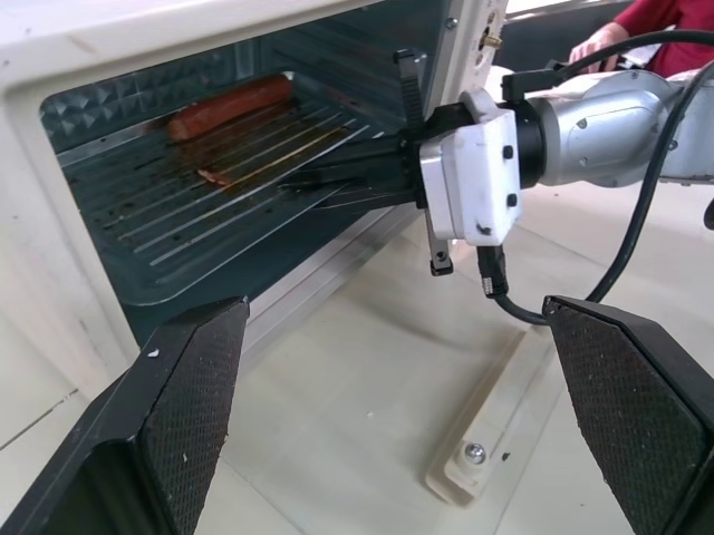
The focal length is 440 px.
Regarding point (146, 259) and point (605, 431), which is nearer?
point (605, 431)

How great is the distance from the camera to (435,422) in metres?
0.243

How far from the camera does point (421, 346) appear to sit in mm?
278

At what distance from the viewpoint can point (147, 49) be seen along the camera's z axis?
0.113 m

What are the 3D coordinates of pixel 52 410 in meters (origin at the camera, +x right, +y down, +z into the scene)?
(-0.160, 0.074, 0.229)

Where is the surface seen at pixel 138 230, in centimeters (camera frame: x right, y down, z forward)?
(-11.9, -2.1, 23.9)

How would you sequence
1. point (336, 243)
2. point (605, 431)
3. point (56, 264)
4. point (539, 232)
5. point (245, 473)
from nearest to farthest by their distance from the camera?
point (605, 431)
point (56, 264)
point (245, 473)
point (336, 243)
point (539, 232)

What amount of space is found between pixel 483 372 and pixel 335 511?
11.7 centimetres

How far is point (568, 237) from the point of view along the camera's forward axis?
0.368 meters

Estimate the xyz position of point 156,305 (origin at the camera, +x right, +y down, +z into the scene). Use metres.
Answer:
(-0.094, 0.017, 0.206)

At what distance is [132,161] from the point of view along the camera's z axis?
285mm

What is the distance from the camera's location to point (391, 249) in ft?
1.105

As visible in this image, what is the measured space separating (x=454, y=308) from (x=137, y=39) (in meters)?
0.241

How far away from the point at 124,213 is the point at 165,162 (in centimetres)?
5.3

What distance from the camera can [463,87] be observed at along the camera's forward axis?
0.977 feet

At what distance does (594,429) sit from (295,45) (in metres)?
0.356

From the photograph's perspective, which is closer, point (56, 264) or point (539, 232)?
point (56, 264)

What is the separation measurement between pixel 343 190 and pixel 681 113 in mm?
167

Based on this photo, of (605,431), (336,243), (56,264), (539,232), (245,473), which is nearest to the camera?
(605,431)

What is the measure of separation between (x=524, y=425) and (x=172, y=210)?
23.3cm

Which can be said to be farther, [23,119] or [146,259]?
[146,259]

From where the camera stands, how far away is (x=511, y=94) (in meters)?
0.215

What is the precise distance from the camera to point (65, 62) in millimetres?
102
